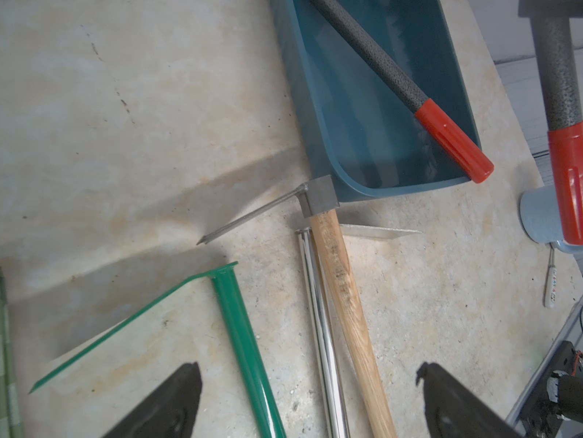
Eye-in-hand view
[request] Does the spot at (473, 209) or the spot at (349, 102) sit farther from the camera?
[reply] spot at (473, 209)
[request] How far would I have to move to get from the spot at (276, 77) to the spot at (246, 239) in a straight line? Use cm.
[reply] 19.3
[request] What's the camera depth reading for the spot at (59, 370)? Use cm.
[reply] 16.7
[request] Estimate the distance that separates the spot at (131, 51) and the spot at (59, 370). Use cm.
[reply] 26.1
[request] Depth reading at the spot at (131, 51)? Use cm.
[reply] 25.3
